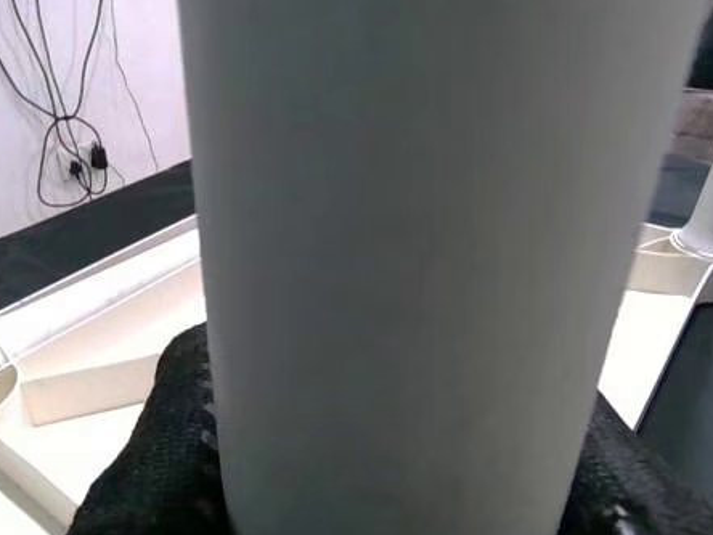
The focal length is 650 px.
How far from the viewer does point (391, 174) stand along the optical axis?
0.161ft

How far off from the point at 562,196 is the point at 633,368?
0.40 meters

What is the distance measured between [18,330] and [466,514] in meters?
0.37

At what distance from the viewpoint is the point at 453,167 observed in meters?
0.05

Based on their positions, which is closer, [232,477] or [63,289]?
[232,477]

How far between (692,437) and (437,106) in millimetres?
396

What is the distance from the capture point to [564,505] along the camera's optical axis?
6.1 centimetres

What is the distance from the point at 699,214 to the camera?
50.3 cm

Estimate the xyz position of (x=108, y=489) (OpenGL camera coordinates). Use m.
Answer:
(-0.023, -0.021, -0.058)

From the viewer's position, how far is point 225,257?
5.5cm

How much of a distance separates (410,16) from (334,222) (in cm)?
1.6

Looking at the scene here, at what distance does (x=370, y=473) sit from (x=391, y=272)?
0.02 m

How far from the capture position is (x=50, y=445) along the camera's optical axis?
321 millimetres

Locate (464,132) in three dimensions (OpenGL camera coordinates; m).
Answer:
(0.008, 0.010, -0.048)

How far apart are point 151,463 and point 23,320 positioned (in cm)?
35.7

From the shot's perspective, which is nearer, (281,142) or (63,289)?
(281,142)

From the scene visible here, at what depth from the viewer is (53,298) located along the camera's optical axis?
396 millimetres

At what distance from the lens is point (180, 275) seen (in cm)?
44.3

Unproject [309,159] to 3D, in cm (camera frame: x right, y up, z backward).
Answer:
(-0.4, 0.8, -5.0)

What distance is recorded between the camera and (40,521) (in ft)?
0.90
